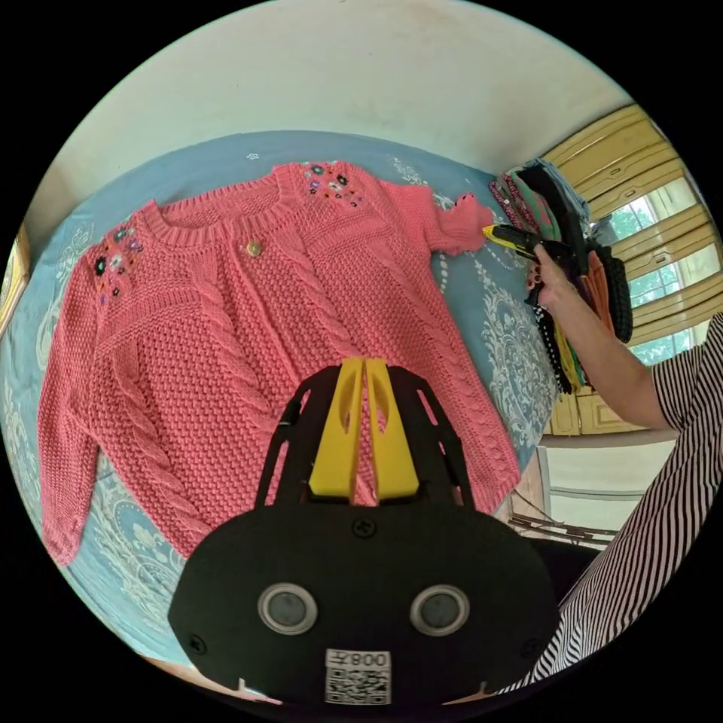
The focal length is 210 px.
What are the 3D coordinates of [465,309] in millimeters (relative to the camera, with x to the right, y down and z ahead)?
(222, -125, 417)

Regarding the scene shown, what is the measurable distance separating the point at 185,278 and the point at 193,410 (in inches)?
6.95

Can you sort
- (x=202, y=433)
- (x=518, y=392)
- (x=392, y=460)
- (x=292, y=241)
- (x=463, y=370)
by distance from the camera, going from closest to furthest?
(x=392, y=460)
(x=202, y=433)
(x=292, y=241)
(x=463, y=370)
(x=518, y=392)

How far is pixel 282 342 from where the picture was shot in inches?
9.66

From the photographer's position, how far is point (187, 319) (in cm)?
20.9

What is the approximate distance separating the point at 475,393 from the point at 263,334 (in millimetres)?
361

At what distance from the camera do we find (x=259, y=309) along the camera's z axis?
0.796ft

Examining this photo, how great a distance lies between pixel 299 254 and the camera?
27.4cm

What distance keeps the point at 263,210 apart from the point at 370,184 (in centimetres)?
23.0

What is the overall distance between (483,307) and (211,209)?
0.59 meters

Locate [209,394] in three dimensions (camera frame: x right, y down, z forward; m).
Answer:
(-0.180, 0.031, 0.210)

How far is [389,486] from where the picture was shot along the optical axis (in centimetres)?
6.4

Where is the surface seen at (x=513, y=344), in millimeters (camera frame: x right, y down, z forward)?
(401, -63, 480)

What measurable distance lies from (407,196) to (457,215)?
0.16 meters

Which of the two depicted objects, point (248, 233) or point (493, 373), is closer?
point (248, 233)

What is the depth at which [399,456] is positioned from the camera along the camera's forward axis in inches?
2.85

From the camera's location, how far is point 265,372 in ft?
0.79

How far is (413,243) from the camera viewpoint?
1.199 feet

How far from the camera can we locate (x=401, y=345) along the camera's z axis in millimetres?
305

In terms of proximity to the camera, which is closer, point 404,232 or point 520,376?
point 404,232

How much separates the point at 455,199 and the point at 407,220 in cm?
37.0

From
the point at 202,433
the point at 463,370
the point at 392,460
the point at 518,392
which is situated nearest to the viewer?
the point at 392,460

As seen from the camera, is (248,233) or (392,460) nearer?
(392,460)
